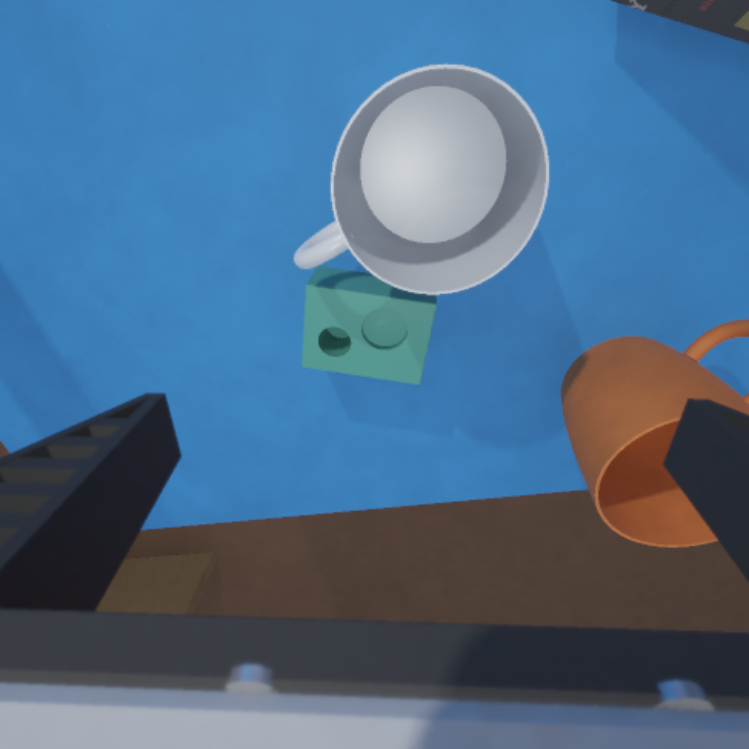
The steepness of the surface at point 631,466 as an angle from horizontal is 84 degrees.
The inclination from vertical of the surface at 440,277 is 1 degree.
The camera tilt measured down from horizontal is 59 degrees.
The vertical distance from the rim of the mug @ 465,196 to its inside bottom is 0.079 meters.
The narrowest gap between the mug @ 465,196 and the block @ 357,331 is 0.016 meters.
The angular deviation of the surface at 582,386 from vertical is 6 degrees.
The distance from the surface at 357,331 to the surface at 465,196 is 0.102 meters.
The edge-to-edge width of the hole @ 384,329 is 0.029 meters.
